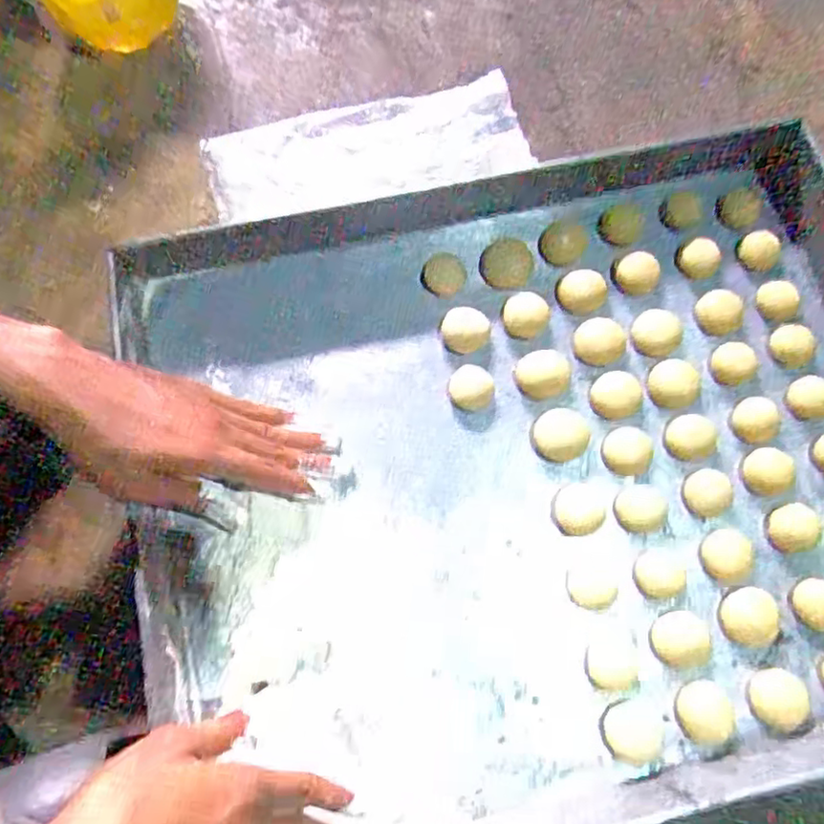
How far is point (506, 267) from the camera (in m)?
0.49
